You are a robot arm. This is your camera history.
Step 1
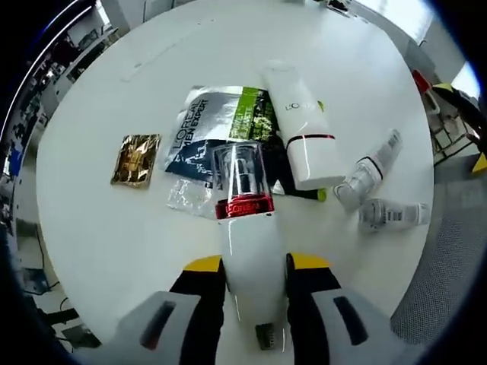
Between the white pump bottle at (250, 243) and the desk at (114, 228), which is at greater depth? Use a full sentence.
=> From the camera's viewpoint, the farther of the white pump bottle at (250, 243) and the desk at (114, 228) is the desk.
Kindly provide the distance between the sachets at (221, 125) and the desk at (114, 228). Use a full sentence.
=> As the crow flies, the sachets at (221, 125) to the desk at (114, 228) is 164 millimeters.
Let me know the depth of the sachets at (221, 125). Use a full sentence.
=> From the viewpoint of this photo, the sachets at (221, 125) are 149 millimeters away.
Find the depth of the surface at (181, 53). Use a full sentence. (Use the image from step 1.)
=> The picture puts the surface at (181, 53) at a depth of 204 millimeters.
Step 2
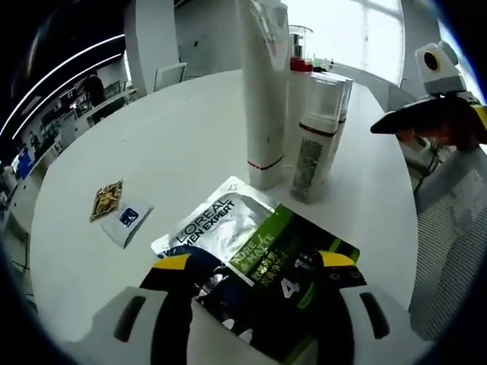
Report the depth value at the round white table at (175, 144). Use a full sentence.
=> In this image, the depth of the round white table at (175, 144) is roughly 259 millimeters.
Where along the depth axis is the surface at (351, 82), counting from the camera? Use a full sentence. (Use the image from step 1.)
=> From where the picture was taken, the surface at (351, 82) is about 181 millimeters away.
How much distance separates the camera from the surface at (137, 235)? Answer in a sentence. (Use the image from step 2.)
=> The distance between the camera and the surface at (137, 235) comes out to 137 millimeters.
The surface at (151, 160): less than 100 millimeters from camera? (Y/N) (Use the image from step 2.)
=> N
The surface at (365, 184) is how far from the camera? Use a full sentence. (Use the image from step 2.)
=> The z-distance from the camera to the surface at (365, 184) is 175 millimeters.
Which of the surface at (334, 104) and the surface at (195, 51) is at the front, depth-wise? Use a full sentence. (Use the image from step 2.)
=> For the surface at (334, 104) versus the surface at (195, 51), closer to the camera is the surface at (334, 104).
